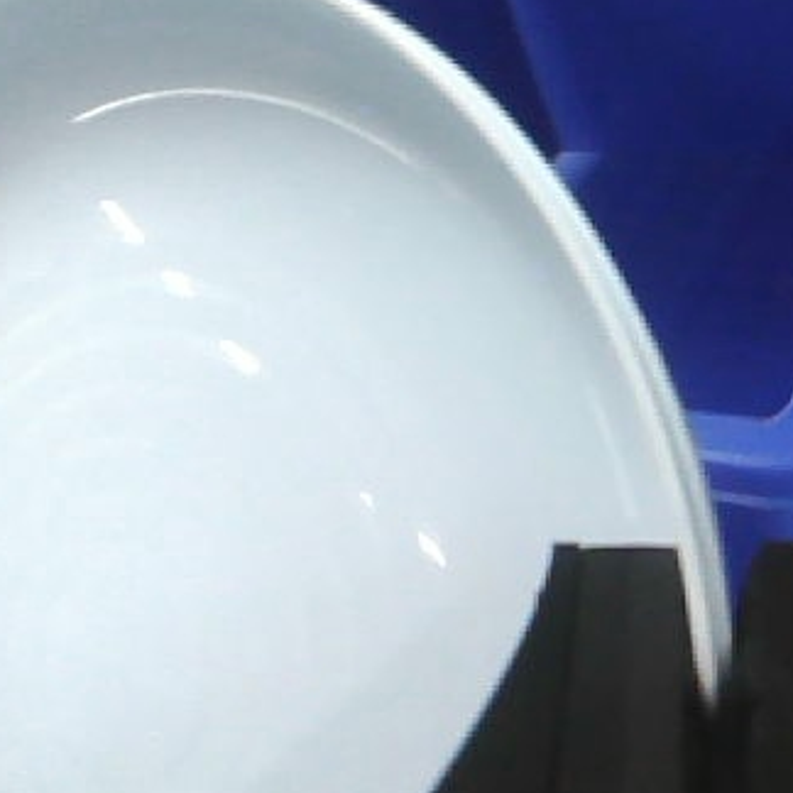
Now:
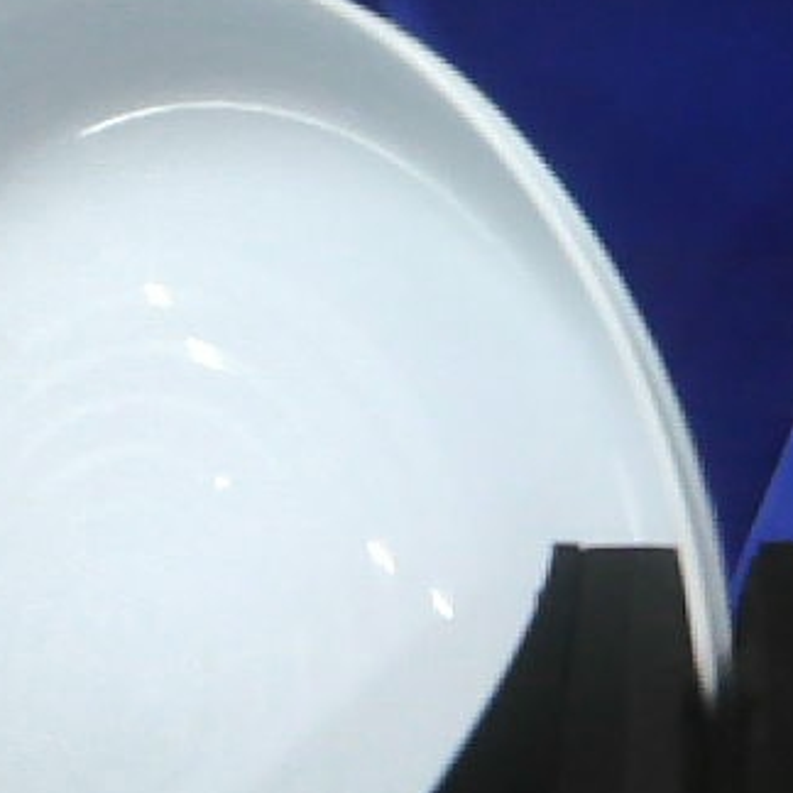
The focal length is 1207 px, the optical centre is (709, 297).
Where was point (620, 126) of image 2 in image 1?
[684, 50]
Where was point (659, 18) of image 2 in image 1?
out of view
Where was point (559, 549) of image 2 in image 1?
on the gripper
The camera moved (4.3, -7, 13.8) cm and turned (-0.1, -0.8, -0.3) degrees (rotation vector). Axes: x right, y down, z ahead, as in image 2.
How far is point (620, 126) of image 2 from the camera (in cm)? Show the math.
Same point in image 1: (684, 50)
Lens distortion: small
Corrected for the turn = (684, 50) rotated by (0.1, 0.8, 0.3) degrees = (702, 48)
Parallax in x = 702 - 620 = 82 px
Pixels from centre = 702 - 709 = -7 px
Depth = (focal length × move right - pixels from centre × move ahead) / parallax = (1207 × 4.3 - (-7) × 13.8) / 82 = (5190.1 - (-96.6)) / 82 = 5286.7 / 82 = 64.5 cm
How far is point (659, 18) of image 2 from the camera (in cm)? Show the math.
Same point in image 1: out of view, so can't triangulate
Depth ≈ 60.2 cm
